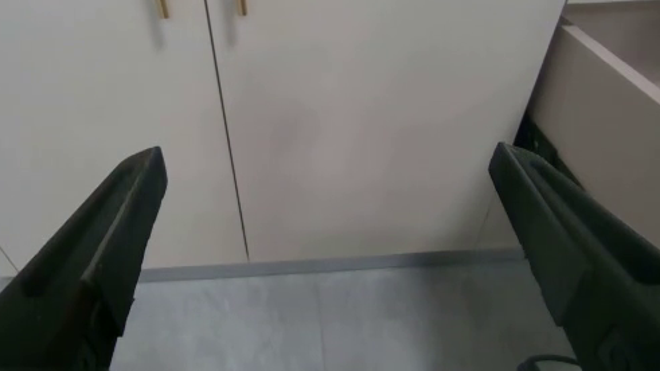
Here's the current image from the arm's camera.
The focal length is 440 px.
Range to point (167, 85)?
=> approx. 0.519m
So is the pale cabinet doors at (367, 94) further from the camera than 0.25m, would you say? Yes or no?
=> yes
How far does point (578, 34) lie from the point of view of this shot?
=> approx. 0.546m
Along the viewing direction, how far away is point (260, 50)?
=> approx. 0.506m
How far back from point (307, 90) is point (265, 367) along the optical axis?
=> approx. 0.201m
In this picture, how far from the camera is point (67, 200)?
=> approx. 0.620m
